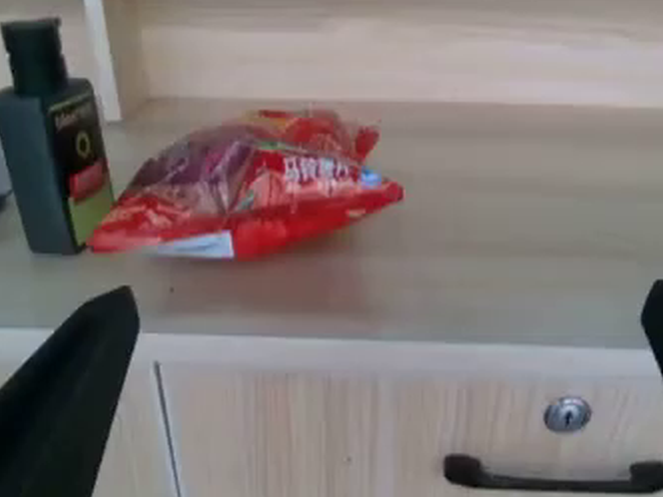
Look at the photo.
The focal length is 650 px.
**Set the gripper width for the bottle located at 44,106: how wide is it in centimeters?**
5.6

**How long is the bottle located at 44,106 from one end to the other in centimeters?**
13.0

